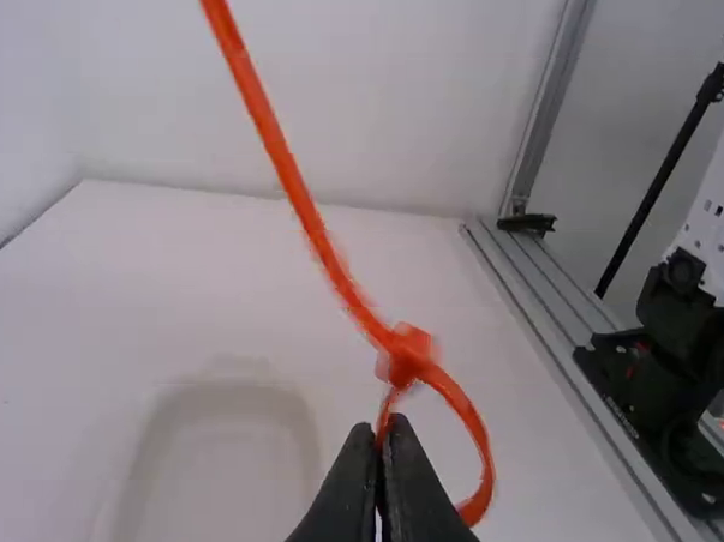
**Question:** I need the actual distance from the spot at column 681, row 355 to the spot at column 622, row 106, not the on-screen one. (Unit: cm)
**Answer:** 64.7

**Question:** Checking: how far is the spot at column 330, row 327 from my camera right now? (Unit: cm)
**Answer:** 55.7

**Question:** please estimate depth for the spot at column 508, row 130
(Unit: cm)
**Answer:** 86.5

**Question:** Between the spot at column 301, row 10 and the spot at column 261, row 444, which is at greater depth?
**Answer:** spot at column 301, row 10

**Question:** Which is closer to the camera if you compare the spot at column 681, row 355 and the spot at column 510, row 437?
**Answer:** spot at column 681, row 355

